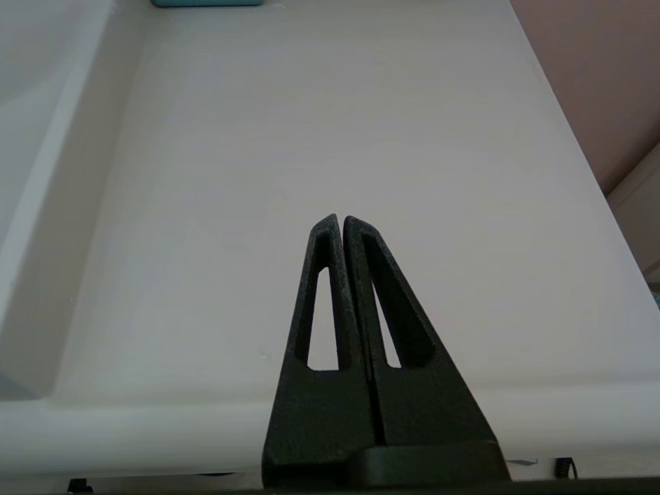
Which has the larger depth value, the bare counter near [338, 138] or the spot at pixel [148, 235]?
I'd go with the bare counter near [338, 138].

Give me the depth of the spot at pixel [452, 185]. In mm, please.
It's about 340 mm away.

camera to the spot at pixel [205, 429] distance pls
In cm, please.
It's about 23.8 cm away.

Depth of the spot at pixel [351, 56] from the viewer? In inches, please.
16.4 in from the camera.

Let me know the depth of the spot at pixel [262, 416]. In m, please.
About 0.240 m from the camera.

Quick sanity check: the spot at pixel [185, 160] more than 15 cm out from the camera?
yes

